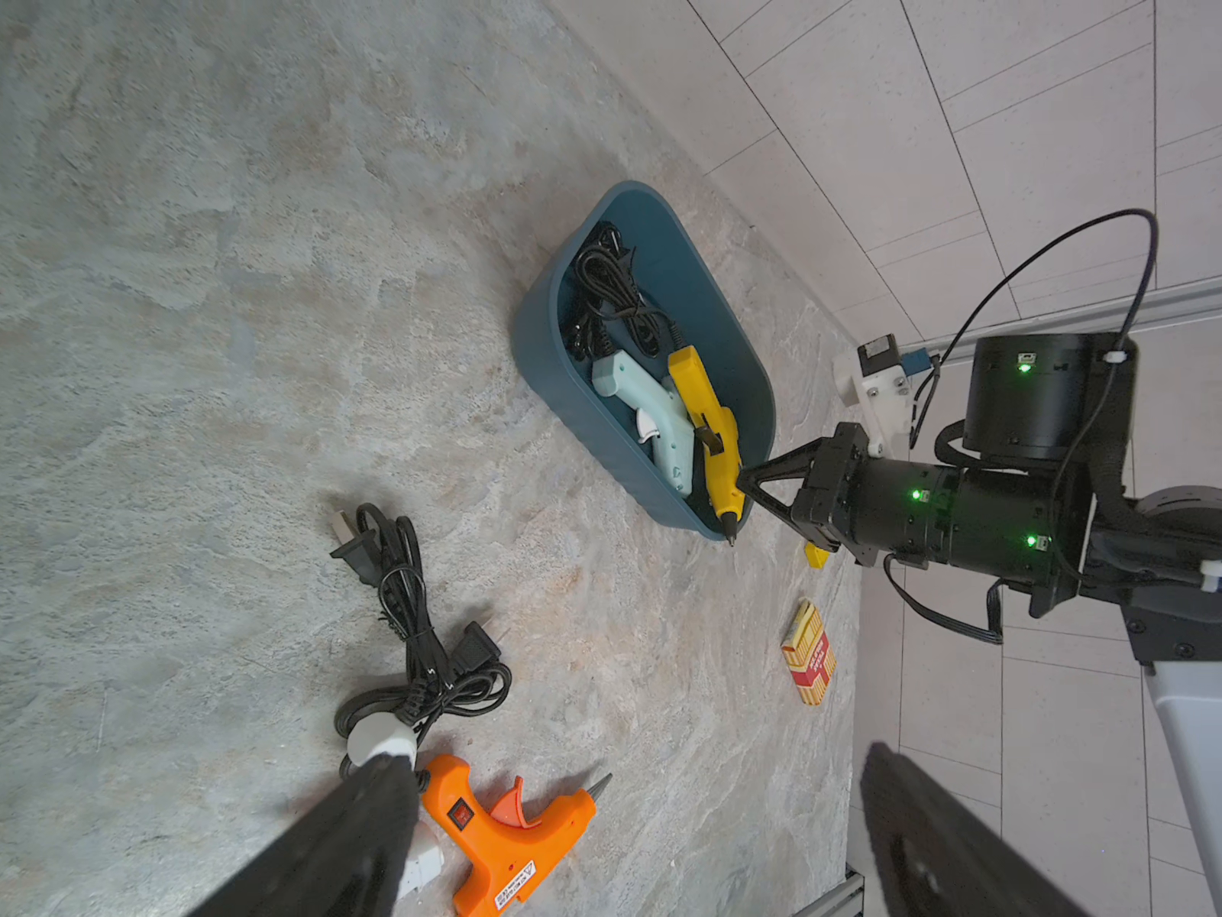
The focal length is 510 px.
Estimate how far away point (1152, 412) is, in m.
0.64
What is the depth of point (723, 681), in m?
0.51
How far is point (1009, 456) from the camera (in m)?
0.30
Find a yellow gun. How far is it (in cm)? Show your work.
Pixel: (711, 418)
Opposite edges: (686, 347), (740, 517)
Span in pixels = √((740 - 686)² + (517 - 347)²) = 178 px
True span ≈ 14.0 cm
Distance = focal length · true span / span in pixels = 510 · 14.0 / 178 = 40.1 cm
